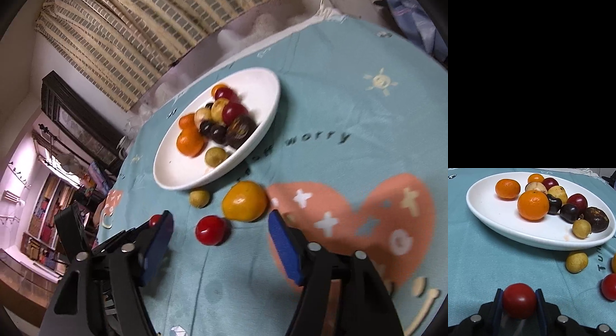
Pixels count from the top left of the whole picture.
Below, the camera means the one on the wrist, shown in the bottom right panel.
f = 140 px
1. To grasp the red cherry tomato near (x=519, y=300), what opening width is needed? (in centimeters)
~2.7 centimetres.
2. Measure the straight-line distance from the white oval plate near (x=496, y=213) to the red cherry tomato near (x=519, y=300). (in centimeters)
~14.6 centimetres.
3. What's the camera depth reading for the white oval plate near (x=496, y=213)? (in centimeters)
~20.2 centimetres.
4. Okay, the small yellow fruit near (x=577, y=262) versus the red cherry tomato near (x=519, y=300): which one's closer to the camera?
The red cherry tomato.
